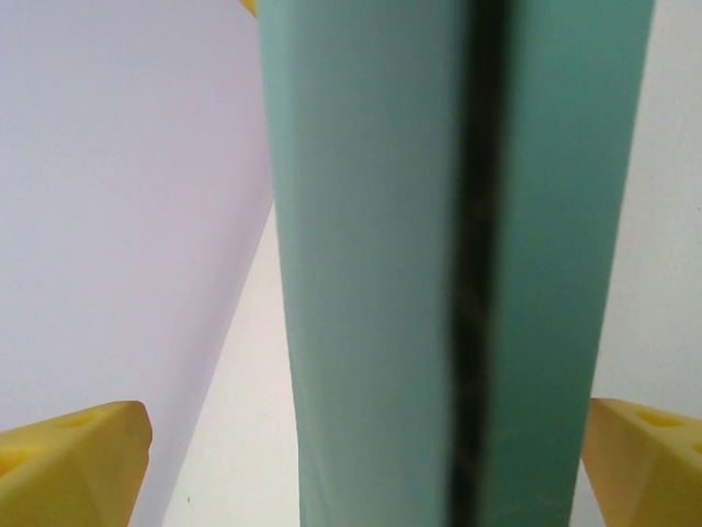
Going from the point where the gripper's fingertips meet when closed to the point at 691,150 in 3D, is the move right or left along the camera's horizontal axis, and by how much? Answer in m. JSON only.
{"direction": "right", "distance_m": 0.161}

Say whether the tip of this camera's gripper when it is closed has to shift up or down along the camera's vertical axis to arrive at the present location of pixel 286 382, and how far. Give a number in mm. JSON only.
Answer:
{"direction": "down", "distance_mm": 72}

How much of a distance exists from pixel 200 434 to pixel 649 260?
1.500 feet

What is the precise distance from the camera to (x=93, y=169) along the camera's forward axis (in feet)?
1.602

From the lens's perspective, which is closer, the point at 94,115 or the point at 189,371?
the point at 94,115

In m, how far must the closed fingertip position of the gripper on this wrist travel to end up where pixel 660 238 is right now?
0.184

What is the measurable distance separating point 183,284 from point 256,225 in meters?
0.121

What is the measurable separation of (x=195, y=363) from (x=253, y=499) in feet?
0.801

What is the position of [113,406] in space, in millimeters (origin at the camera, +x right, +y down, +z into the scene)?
(-48, 29, 87)

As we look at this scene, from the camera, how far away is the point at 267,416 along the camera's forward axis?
1.277 feet

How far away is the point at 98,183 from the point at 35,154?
0.210 feet

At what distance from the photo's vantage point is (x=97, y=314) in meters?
0.502

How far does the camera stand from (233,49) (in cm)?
55.4

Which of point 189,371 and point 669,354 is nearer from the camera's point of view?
point 669,354

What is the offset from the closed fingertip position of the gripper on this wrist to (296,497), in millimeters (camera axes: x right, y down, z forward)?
(-40, 141, 228)

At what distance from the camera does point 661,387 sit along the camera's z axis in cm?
17.8

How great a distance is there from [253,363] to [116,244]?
227mm

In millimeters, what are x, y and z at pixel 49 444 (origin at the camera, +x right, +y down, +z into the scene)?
(-51, 31, 73)

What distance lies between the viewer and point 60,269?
47.7cm

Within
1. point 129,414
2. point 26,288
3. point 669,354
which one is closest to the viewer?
point 129,414

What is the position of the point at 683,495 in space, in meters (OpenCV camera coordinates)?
(0.052, 0.036, 0.066)

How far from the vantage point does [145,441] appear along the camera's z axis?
0.095m

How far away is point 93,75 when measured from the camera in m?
0.473

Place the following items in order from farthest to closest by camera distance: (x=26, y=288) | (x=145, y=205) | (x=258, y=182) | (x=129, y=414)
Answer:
(x=258, y=182)
(x=145, y=205)
(x=26, y=288)
(x=129, y=414)

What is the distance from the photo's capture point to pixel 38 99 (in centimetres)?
44.7

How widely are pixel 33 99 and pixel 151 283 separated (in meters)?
0.232
